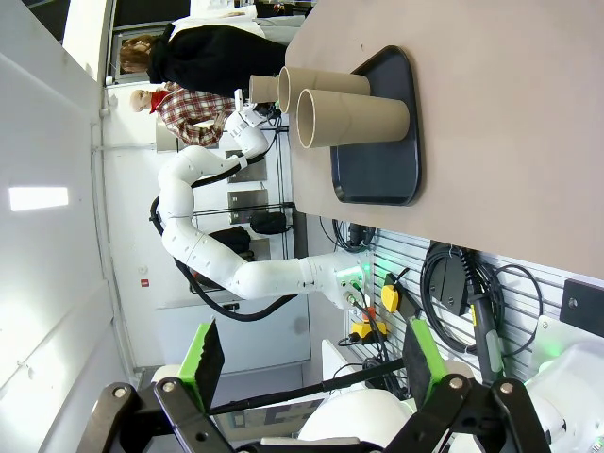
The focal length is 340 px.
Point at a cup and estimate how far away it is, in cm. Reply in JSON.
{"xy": [332, 118], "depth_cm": 44.1}
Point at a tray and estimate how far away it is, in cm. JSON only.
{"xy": [372, 174], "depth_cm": 63.1}
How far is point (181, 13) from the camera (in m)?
4.032
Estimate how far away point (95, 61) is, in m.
3.381
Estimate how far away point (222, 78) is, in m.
1.754
